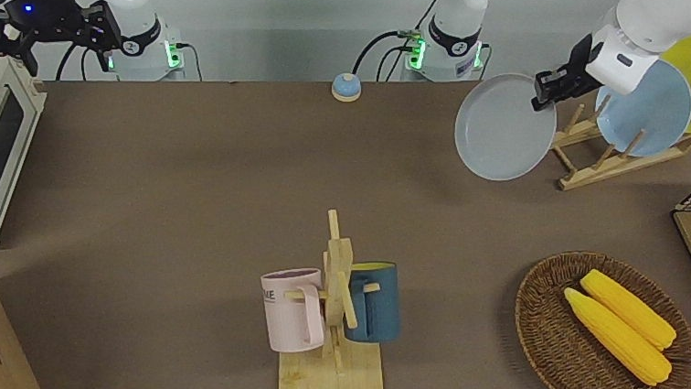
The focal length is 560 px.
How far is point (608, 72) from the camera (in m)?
0.725
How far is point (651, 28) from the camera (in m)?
0.696
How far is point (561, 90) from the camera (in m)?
0.865
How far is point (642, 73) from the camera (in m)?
0.729
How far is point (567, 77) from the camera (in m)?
0.827
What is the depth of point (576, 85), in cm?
84.0
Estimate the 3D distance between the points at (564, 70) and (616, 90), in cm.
10.8
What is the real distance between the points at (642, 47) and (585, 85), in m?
0.138
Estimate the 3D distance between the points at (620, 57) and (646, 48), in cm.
3.2
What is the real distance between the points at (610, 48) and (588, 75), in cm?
7.6
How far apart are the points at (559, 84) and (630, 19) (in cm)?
15.1
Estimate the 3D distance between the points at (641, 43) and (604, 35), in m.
0.045
